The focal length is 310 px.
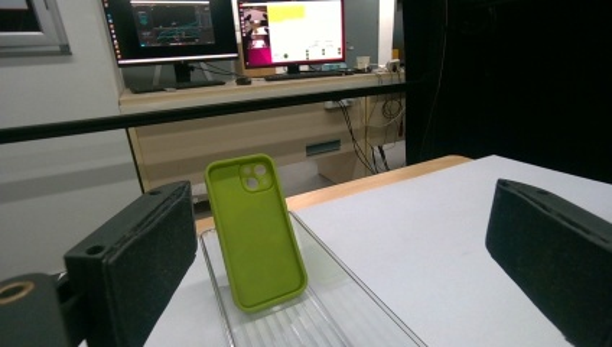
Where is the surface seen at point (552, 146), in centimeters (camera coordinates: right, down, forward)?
(91.5, -9.7, 115.9)

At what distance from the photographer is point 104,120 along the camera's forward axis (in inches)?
37.58

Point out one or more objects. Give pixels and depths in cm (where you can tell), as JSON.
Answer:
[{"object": "green phone case", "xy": [254, 233], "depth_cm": 32.2}, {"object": "clear ribbed tray", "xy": [318, 318]}, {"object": "wooden desk", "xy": [251, 130], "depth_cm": 150.1}]

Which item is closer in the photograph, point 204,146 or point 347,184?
point 347,184

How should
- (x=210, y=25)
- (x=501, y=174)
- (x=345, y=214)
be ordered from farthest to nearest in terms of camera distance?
(x=210, y=25) → (x=501, y=174) → (x=345, y=214)

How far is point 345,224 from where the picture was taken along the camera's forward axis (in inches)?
17.78

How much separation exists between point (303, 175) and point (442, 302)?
205.7 centimetres

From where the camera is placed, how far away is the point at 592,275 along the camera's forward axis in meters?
0.061

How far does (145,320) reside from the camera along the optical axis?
0.220 ft

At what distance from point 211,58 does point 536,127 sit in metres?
1.536

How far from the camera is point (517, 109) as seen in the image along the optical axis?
1.258 metres

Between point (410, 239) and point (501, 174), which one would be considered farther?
point (501, 174)

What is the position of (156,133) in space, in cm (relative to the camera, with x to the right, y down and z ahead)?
(-63.8, -16.6, 132.3)

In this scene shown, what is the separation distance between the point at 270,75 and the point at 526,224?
6.205 ft

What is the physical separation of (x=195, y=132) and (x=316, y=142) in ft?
2.031

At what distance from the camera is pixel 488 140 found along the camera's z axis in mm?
1414

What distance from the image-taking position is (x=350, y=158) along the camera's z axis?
183.6 centimetres

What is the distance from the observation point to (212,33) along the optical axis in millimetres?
1630
